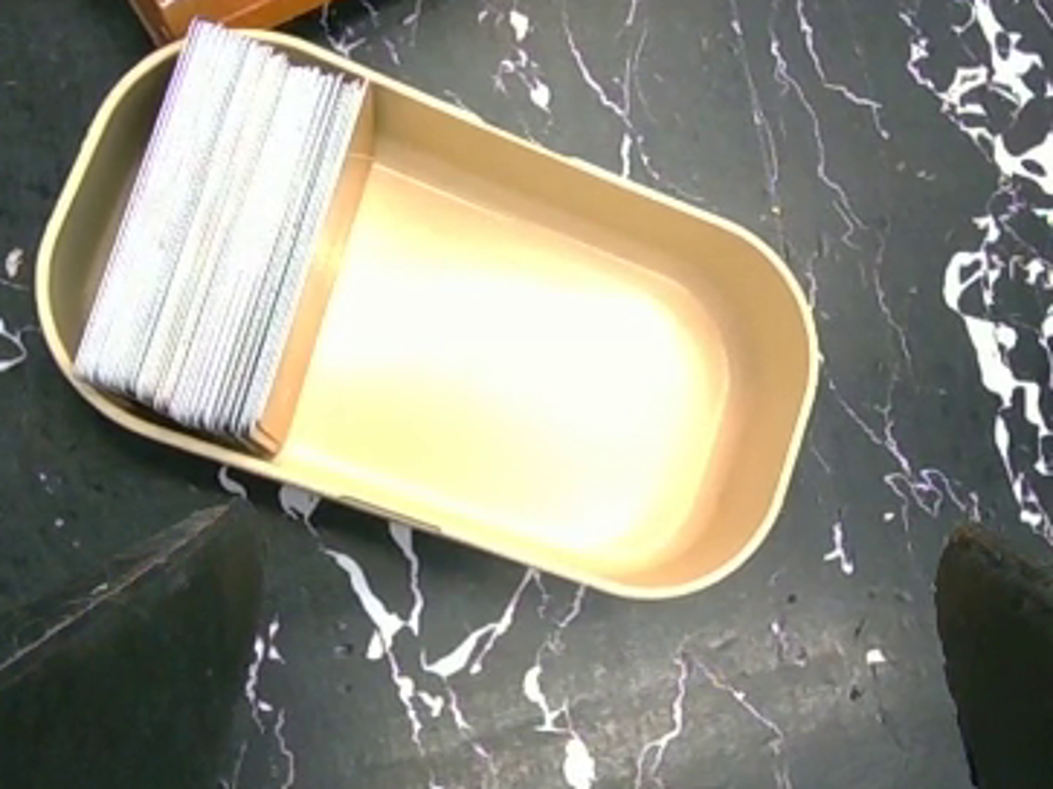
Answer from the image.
(1) Which vertical line of a 3x3 composition grid lies closer to the cards near x=224, y=233: left or right?
Solution: left
(2) If you stood in front of the camera facing into its lens, which hand would be on the side of the cards near x=224, y=233: right or left?
Solution: right
